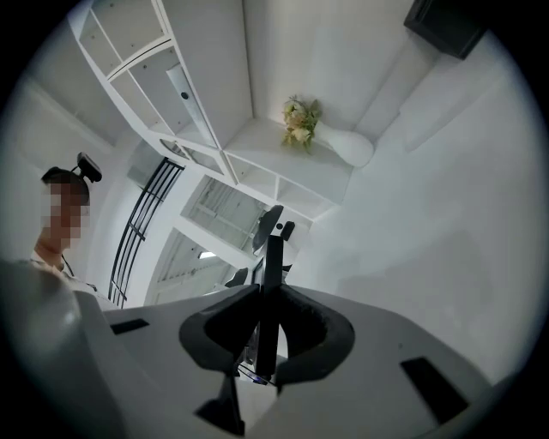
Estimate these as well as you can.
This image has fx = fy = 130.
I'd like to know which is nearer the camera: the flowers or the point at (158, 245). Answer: The flowers
